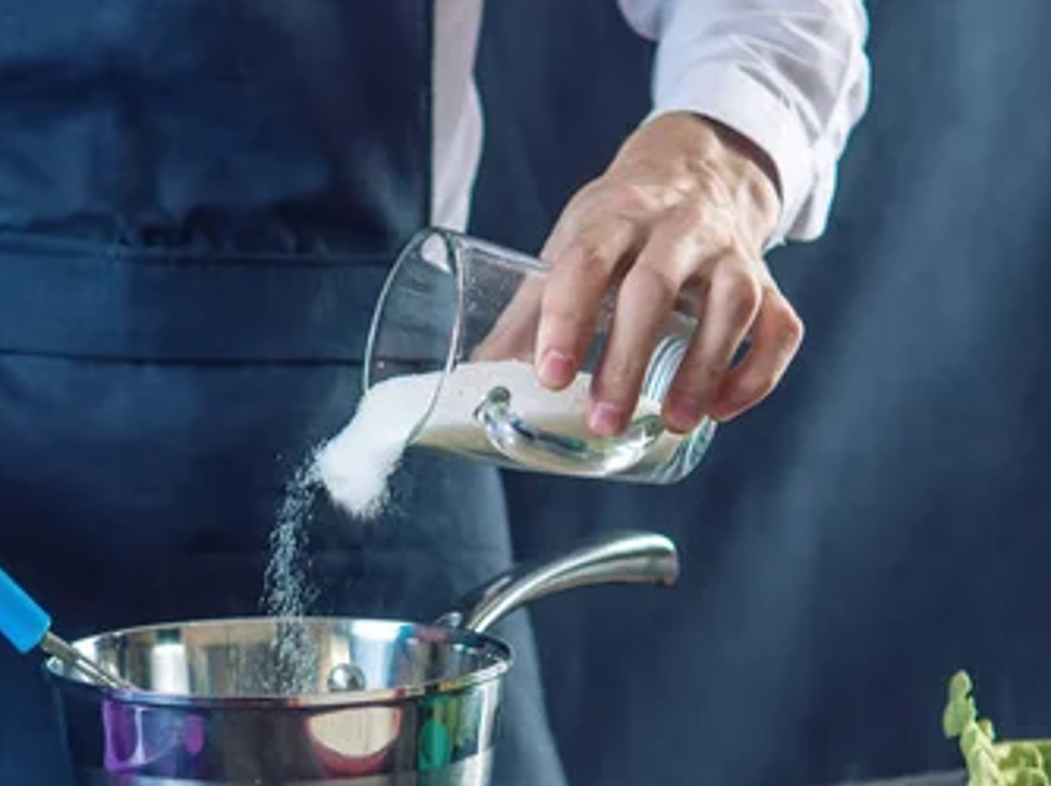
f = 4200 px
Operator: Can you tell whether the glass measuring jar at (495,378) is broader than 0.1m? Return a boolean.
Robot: False
